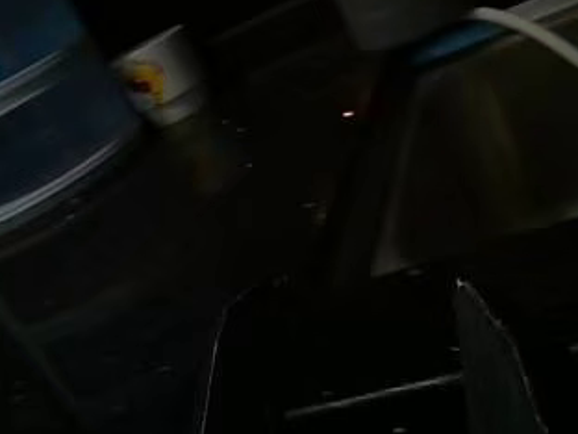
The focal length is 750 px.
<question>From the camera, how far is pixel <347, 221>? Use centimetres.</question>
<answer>Roughly 38.8 cm.</answer>
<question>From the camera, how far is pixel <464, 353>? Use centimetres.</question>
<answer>Roughly 9.9 cm.</answer>
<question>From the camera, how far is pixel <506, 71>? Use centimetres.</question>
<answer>Roughly 61.7 cm.</answer>
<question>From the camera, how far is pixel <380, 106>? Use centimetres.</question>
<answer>Roughly 53.4 cm.</answer>
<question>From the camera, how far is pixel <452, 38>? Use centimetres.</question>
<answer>Roughly 63.4 cm.</answer>
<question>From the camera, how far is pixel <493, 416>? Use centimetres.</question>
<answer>Roughly 8.5 cm.</answer>
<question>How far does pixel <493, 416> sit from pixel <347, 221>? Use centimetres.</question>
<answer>Roughly 30.4 cm.</answer>
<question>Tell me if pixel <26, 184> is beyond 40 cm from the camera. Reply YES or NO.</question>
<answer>YES</answer>
